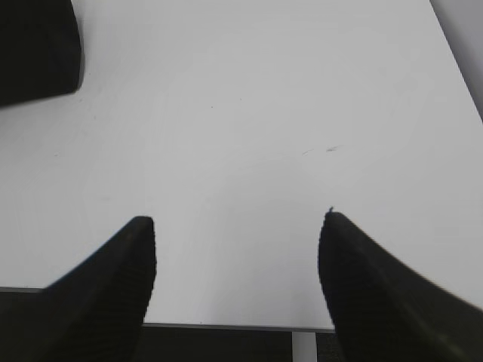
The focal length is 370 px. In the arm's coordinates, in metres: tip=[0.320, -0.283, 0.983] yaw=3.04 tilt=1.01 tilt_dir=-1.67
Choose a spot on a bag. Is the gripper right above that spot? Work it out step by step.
Bag: pixel (34, 49)
Going straight down, the gripper lands at: (237, 344)
Gap right in the picture ≈ -0.207 m
Gap up in the picture ≈ 0.273 m
Picture right, in the arm's axes = (cos(yaw), sin(yaw)) = (cos(3.04), sin(3.04)) = (-0.995, 0.101)
Picture up, in the arm's axes = (-sin(yaw), cos(yaw)) = (-0.101, -0.995)
Move = gap right × picture right + gap up × picture up = -0.207 × (-0.995, 0.101) + 0.273 × (-0.101, -0.995) = (0.178, -0.293) m
Goal = tip + move = (0.320, -0.283) + (0.178, -0.293) = (0.498, -0.576) m
Distance to move = √(0.178² + (-0.293)²) = 0.343 m
Lined up (within 0.02 m)? 0.343 ≥ 0.02, so no
